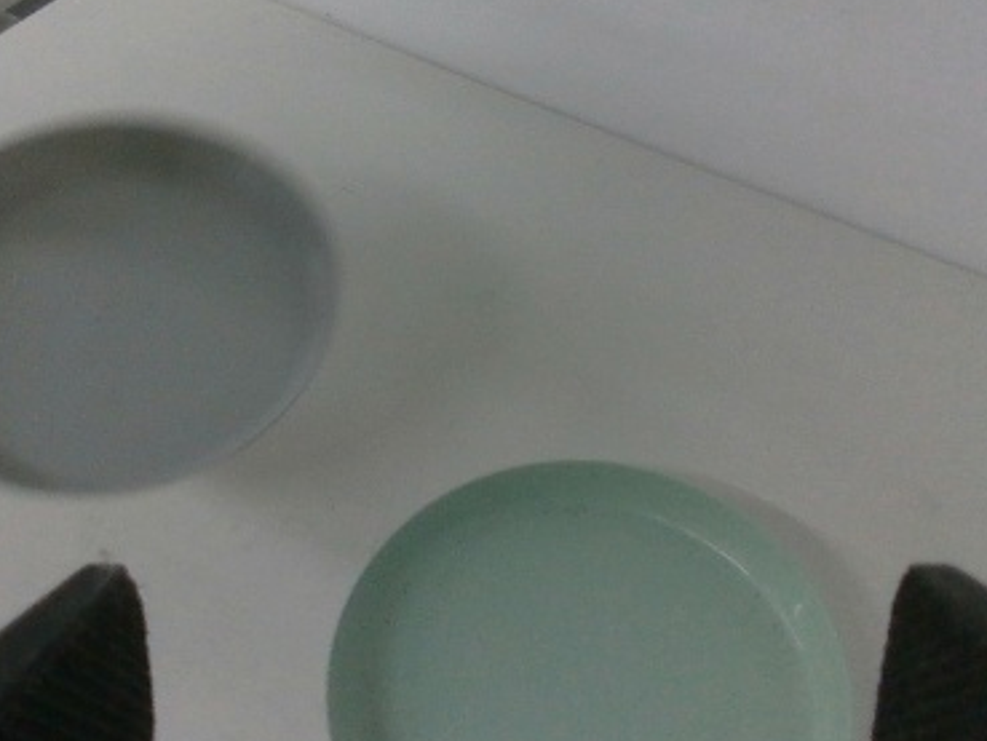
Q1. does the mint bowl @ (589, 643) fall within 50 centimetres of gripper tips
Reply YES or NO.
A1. YES

